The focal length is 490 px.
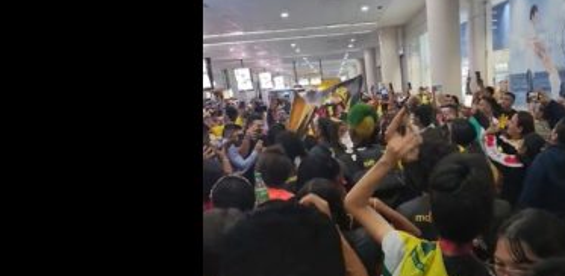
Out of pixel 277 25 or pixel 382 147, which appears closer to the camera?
pixel 382 147

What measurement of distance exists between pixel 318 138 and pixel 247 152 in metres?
0.32

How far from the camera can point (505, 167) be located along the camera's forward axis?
177cm

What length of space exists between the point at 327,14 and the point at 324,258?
18.6 ft

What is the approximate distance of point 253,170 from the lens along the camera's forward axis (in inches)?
69.8

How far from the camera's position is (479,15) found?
18.9 ft

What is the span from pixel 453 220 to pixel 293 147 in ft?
3.11

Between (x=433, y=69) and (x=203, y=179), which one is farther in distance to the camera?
(x=433, y=69)

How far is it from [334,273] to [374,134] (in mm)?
1443

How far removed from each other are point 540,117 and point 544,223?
93.2 inches

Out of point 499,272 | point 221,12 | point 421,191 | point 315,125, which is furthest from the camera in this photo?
point 221,12

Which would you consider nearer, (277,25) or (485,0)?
(485,0)

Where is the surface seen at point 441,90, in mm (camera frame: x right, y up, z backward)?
(1898, 591, -5729)

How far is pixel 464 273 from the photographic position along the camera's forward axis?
80cm

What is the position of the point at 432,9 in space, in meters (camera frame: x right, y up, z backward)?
(1.70, 1.48, -5.51)

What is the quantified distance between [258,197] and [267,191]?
0.06 metres

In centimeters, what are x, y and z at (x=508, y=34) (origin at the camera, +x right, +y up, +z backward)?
(231, 110, -481)

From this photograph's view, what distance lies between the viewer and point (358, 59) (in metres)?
19.5

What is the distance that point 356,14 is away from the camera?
6.93 metres

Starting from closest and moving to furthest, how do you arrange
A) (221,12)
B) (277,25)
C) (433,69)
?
(221,12) → (433,69) → (277,25)

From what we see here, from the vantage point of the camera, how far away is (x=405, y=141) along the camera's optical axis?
1.01 m

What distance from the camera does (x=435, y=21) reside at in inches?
224

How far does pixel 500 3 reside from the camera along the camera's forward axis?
16.3ft
